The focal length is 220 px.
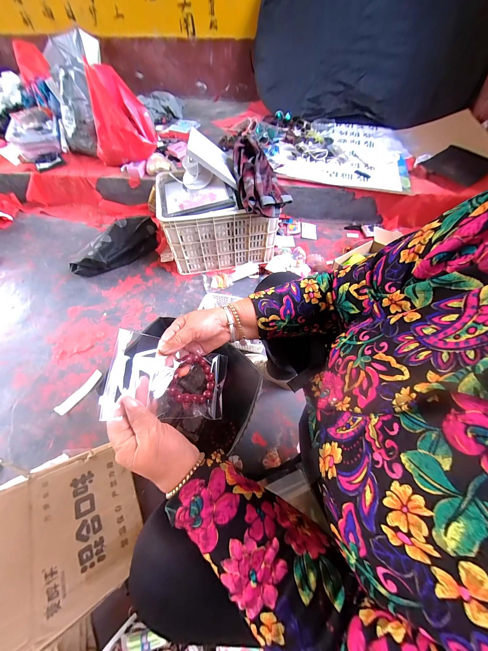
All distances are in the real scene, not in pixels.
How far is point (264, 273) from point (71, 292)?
92.6 centimetres

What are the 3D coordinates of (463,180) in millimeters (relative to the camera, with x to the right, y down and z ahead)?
(1190, -783, 1176)

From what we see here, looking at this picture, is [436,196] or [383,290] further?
[436,196]

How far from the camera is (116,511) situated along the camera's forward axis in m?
0.500

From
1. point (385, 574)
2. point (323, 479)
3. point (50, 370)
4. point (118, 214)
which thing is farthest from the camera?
point (118, 214)

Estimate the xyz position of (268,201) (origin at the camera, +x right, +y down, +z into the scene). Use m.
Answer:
(0.092, -0.459, 0.801)

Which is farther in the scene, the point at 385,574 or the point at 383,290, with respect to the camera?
the point at 383,290

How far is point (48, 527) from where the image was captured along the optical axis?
1.483 ft

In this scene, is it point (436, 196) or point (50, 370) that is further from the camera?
point (436, 196)

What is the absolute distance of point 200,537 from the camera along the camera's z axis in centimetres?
21.2

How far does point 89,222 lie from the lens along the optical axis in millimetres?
1311

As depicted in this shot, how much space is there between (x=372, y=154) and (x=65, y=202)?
1.944 metres

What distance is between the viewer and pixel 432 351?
0.581 feet

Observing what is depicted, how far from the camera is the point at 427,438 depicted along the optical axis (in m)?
0.162

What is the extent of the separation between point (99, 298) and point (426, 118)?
234.2 cm

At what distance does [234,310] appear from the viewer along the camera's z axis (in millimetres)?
340

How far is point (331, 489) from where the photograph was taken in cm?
21.7

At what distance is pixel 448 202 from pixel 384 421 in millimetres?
1562

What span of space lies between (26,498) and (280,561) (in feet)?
1.912

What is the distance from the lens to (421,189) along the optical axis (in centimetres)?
114.5

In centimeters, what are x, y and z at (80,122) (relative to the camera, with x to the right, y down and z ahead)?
(-92.9, -115.0, 123.1)

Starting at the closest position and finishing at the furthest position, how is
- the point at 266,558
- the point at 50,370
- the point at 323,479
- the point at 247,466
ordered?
the point at 266,558 → the point at 323,479 → the point at 247,466 → the point at 50,370

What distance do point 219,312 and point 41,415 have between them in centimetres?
86.8
